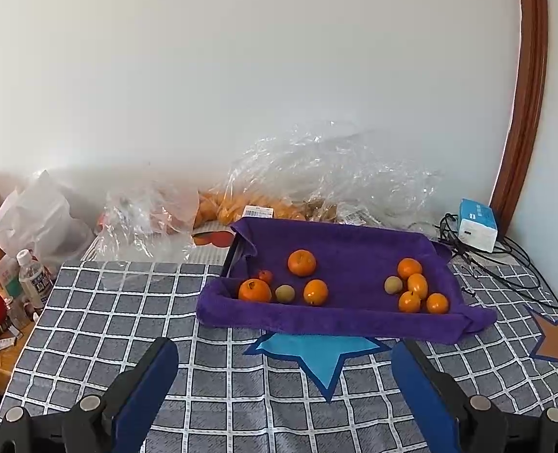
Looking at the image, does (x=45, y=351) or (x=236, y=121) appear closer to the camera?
(x=45, y=351)

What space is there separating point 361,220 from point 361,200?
50mm

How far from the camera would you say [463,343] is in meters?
0.325

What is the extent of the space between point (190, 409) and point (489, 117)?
0.824 metres

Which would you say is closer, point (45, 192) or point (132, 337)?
point (132, 337)

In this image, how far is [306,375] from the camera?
296 millimetres

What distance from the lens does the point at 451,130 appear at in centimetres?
58.8

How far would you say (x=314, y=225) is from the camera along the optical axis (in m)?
0.507

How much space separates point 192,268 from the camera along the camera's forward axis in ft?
1.430

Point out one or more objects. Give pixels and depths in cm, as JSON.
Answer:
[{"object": "pale green-brown fruit", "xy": [284, 293], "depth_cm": 38.1}, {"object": "purple towel", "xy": [339, 316], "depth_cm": 33.4}, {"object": "bottle", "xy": [34, 280], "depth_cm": 40.7}, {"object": "tissue box", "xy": [478, 224], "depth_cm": 52.2}, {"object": "small red fruit", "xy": [264, 276], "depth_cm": 40.7}]

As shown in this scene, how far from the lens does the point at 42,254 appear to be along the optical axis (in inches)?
18.92

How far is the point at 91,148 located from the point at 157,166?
174 millimetres

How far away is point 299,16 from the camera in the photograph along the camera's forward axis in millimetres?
473

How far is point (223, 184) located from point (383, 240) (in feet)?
1.040

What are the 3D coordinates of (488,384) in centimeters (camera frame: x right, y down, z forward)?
(26.1, 18.8, 26.3)

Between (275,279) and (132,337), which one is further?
(275,279)

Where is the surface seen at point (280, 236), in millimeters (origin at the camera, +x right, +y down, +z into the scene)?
(2, 17, 503)

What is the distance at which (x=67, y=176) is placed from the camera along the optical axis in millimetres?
592
